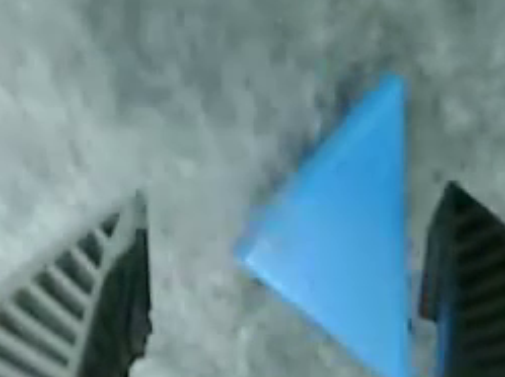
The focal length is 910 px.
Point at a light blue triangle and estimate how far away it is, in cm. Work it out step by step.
Position in the image: (323, 244)
Endpoints: (241, 237), (404, 232)
Span in the image = sqrt((404 - 241)^2 + (237 - 232)^2) = 163 px
Real span: about 2.4 cm
Depth = focal length * real span / span in the image = 910 * 2.4 / 163 = 13.4 cm
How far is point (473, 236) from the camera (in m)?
0.114
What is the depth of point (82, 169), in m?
0.138
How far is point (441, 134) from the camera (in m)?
0.137
